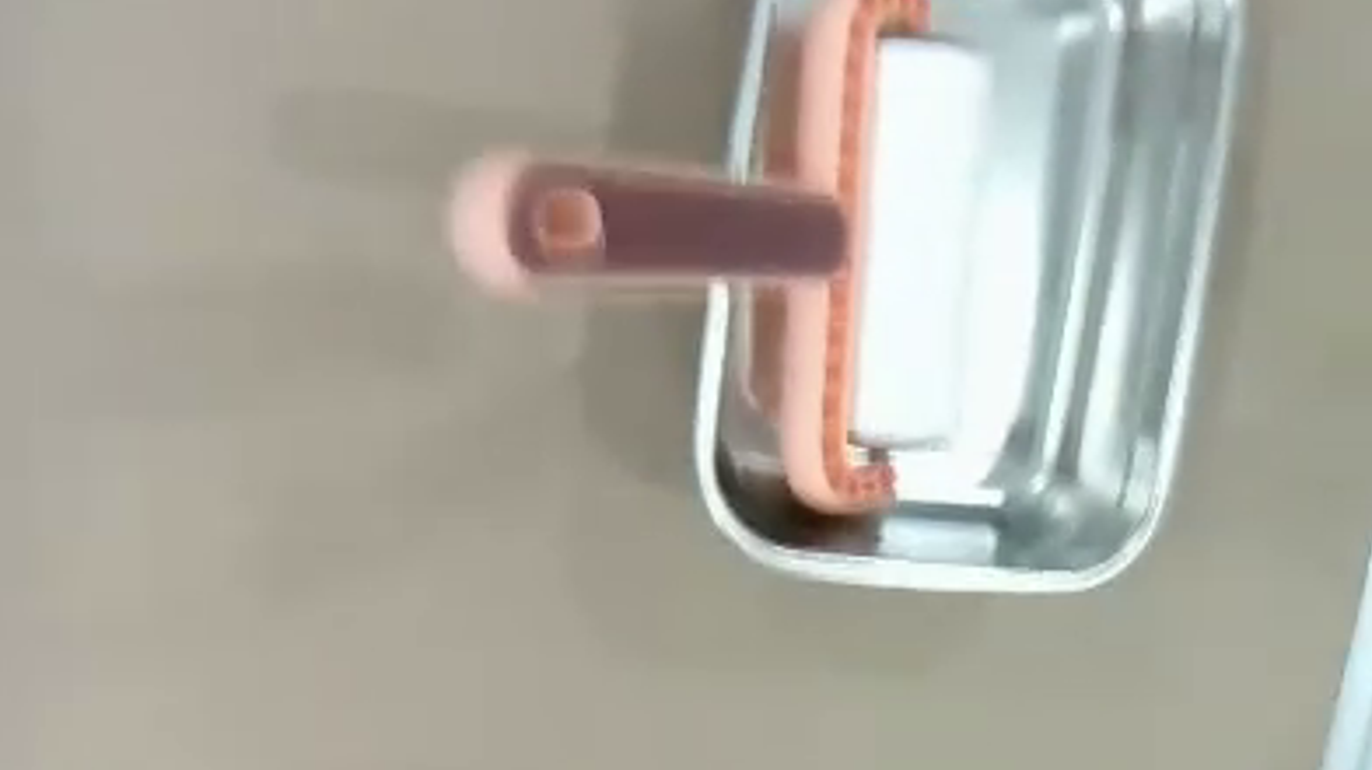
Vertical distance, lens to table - 13.9 inches
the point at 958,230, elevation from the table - 1.7 inches
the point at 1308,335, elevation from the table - 0.0 inches
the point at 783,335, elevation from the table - 1.9 inches
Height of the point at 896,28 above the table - 1.6 inches
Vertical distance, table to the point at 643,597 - 0.0 inches
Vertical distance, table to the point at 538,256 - 5.0 inches
